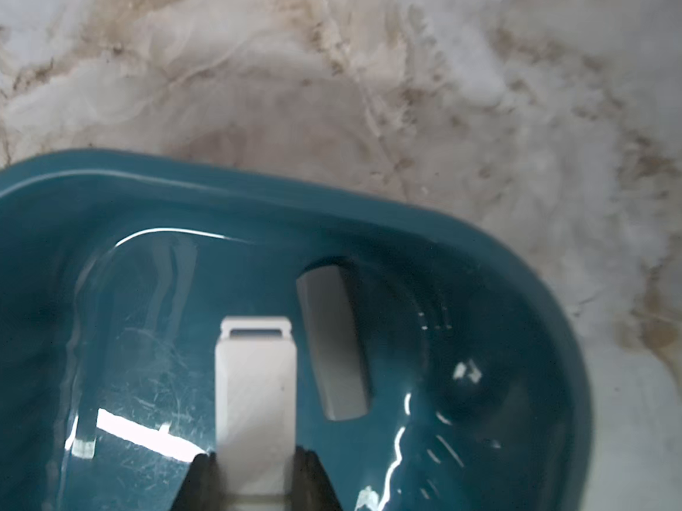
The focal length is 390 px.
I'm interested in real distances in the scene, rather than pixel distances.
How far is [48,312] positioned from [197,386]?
0.197ft

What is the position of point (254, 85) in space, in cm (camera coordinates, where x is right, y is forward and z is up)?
(-3.3, 14.5, 6.0)

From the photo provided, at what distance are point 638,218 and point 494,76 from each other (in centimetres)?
7.4

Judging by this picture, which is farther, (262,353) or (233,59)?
(233,59)

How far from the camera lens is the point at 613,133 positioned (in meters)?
0.170

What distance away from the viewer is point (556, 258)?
0.561 feet

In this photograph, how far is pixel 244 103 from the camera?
0.474 feet

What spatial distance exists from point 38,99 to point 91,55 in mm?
26

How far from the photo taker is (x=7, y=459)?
112mm

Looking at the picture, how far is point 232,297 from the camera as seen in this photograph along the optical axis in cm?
14.5

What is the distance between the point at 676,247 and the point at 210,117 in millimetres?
182

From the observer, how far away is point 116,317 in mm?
137

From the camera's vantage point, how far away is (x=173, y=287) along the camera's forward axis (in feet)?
0.461

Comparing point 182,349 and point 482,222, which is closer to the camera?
point 182,349

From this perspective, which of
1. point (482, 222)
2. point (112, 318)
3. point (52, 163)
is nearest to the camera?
point (52, 163)

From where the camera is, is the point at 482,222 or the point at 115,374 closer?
the point at 115,374

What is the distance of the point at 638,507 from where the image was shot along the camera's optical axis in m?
0.186

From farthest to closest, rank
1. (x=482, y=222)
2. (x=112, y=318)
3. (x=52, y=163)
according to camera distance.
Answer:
1. (x=482, y=222)
2. (x=112, y=318)
3. (x=52, y=163)

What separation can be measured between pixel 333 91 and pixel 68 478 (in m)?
0.175

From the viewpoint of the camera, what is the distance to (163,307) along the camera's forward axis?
140 millimetres

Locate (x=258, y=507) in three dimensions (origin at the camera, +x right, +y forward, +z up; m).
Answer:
(-0.019, 0.088, -0.053)

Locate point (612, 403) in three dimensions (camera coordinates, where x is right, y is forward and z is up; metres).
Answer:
(0.102, 0.180, -0.053)

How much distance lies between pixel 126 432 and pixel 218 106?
0.406 feet
